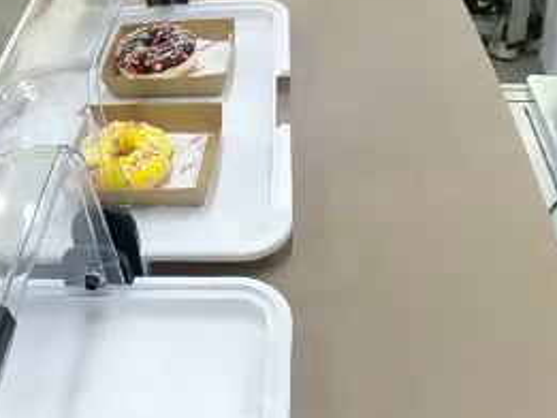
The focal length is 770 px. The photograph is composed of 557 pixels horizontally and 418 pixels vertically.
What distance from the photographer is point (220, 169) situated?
2.432 ft

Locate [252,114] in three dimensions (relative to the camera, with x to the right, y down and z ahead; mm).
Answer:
(-25, -99, 804)

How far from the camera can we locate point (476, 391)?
1.831 ft

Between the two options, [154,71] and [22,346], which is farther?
[154,71]

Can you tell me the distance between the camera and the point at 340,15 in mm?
973

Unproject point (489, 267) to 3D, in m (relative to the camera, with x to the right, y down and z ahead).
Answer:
(0.183, 0.048, 0.649)

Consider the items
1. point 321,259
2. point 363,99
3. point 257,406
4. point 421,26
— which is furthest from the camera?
point 421,26

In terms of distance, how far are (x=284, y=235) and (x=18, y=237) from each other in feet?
0.861

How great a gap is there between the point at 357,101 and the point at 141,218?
285 mm

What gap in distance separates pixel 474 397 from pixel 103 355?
0.284 meters

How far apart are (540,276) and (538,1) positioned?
6.288 ft

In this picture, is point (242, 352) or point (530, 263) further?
point (530, 263)

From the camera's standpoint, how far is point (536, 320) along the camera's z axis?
607 mm

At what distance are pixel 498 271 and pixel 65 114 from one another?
378 mm

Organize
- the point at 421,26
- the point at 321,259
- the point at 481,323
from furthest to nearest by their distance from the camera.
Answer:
the point at 421,26 → the point at 321,259 → the point at 481,323

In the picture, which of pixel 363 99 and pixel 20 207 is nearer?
pixel 20 207

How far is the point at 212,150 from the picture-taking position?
751 mm

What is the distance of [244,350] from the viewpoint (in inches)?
22.79

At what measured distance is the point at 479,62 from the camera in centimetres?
88.9

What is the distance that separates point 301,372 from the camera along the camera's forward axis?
0.573m

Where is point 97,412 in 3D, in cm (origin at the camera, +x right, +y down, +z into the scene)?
(-13.0, 14.8, 53.8)

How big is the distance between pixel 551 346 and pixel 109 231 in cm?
36.4

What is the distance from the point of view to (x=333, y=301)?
0.624m
